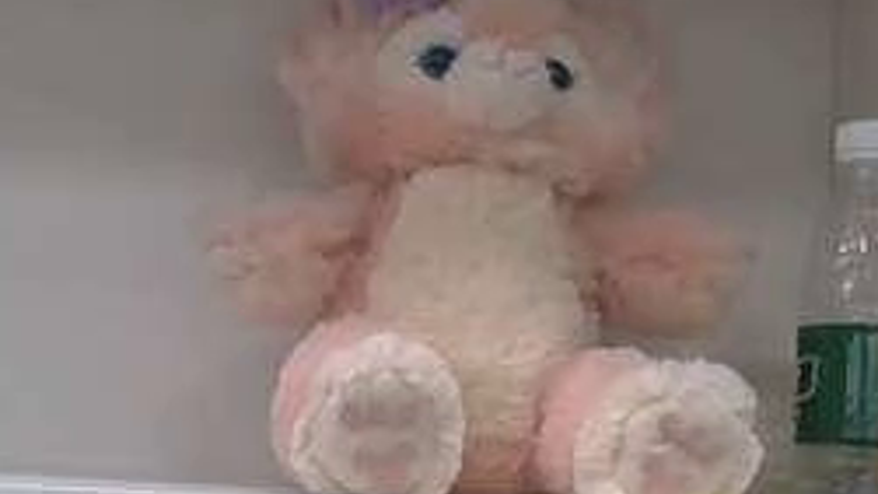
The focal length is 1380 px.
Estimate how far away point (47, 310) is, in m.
0.721
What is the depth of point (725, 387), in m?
0.523
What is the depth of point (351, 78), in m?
0.641
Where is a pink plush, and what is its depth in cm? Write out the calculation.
Position in the image: (477, 110)
Edge pixels: (258, 213), (726, 235)
Size in the image = sqrt((726 - 258)**2 + (235 - 213)**2) = 469 px
Physical size ~ 21.4 cm
Distance = focal length * physical size / size in the image = 1380 * 21.4 / 469 = 63.0 cm
